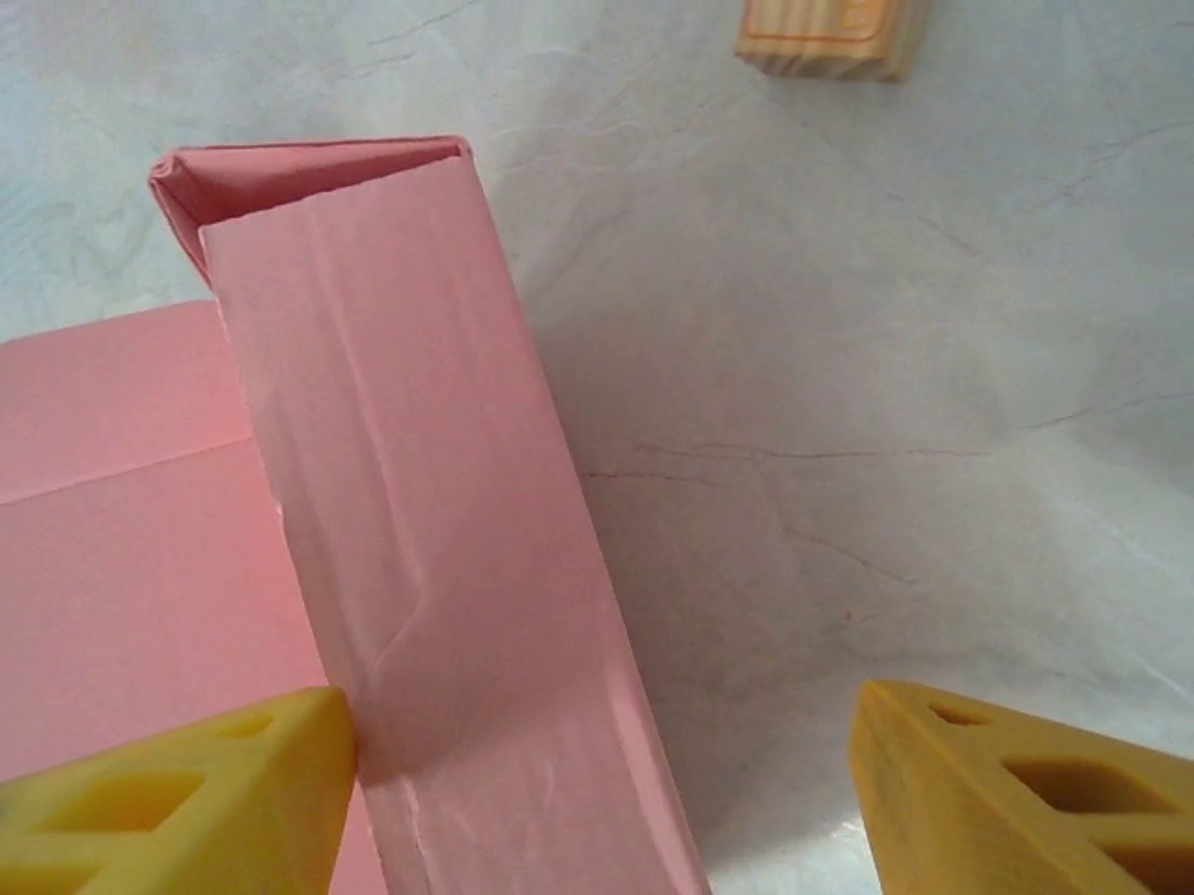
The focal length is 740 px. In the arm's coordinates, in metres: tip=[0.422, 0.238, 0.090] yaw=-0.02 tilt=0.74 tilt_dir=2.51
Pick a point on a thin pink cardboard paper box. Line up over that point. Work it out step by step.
Thin pink cardboard paper box: pixel (458, 592)
Where the gripper would land: (600, 726)
Gap right in the picture ≈ -0.017 m
Gap up in the picture ≈ 0.017 m
Picture right, in the arm's axes = (cos(yaw), sin(yaw)) = (cos(-0.02), sin(-0.02)) = (1.000, -0.020)
Picture up, in the arm's axes = (-sin(yaw), cos(yaw)) = (0.020, 1.000)
Move = gap right × picture right + gap up × picture up = -0.017 × (1.000, -0.020) + 0.017 × (0.020, 1.000) = (-0.017, 0.017) m
Goal = tip + move = (0.422, 0.238) + (-0.017, 0.017) = (0.405, 0.255) m
Distance to move = √((-0.017)² + 0.017²) = 0.024 m
Lined up to begin with (within 0.02 m)? 0.024 ≥ 0.02, so no
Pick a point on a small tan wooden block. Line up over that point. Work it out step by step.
Small tan wooden block: pixel (793, 38)
Where the gripper would land: (600, 726)
Gap right in the picture ≈ 0.003 m
Gap up in the picture ≈ 0.106 m
Picture right, in the arm's axes = (cos(yaw), sin(yaw)) = (cos(-0.02), sin(-0.02)) = (1.000, -0.020)
Picture up, in the arm's axes = (-sin(yaw), cos(yaw)) = (0.020, 1.000)
Move = gap right × picture right + gap up × picture up = 0.003 × (1.000, -0.020) + 0.106 × (0.020, 1.000) = (0.005, 0.106) m
Goal = tip + move = (0.422, 0.238) + (0.005, 0.106) = (0.427, 0.344) m
Distance to move = √(0.005² + 0.106²) = 0.106 m
Lined up to begin with (within 0.02 m)? 0.106 ≥ 0.02, so no
